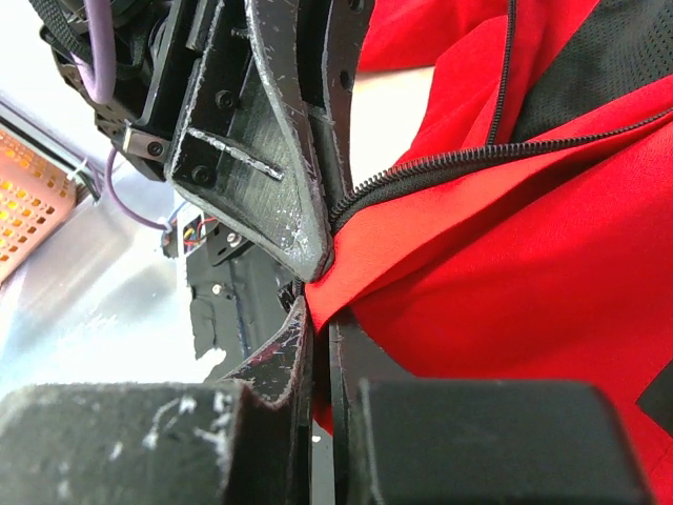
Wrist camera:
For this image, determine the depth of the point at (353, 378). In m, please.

Close to 0.081 m.

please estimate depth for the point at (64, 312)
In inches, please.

The camera is 20.6 in from the point at (64, 312).

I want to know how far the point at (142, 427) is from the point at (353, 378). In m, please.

Around 0.054 m, point to point.

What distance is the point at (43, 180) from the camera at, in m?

Roughly 0.667 m.

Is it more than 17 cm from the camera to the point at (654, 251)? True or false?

False

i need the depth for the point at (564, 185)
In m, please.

That's 0.127 m.

